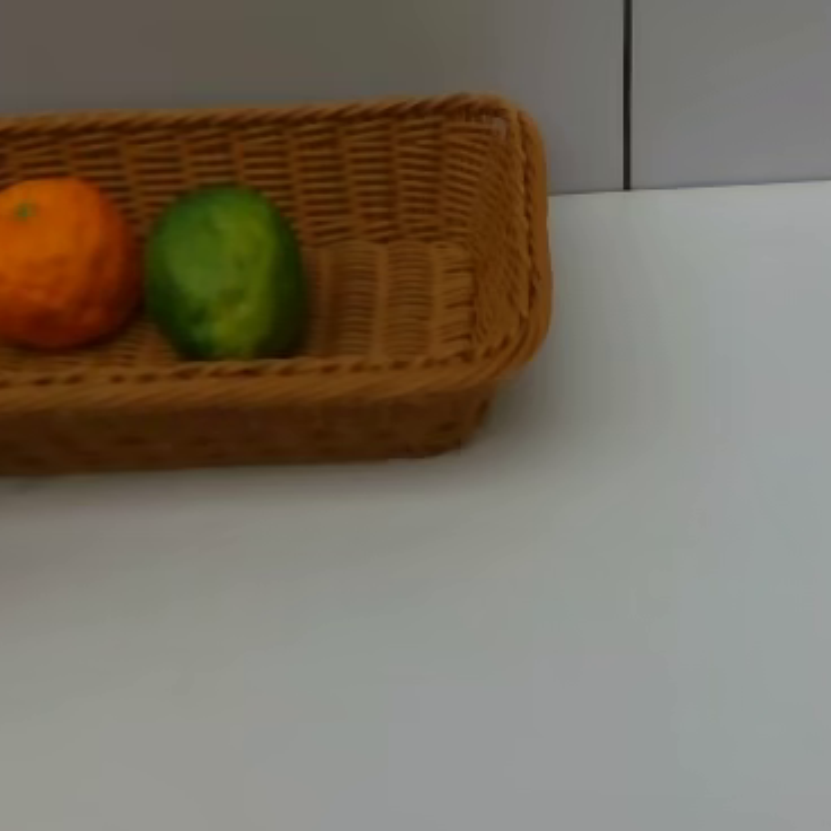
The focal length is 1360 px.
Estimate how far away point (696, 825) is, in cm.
41.2
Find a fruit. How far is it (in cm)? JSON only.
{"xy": [44, 254], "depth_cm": 53.4}
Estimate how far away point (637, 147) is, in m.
0.635
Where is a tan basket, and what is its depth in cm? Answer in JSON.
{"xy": [414, 202], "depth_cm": 61.2}
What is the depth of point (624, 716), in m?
0.441
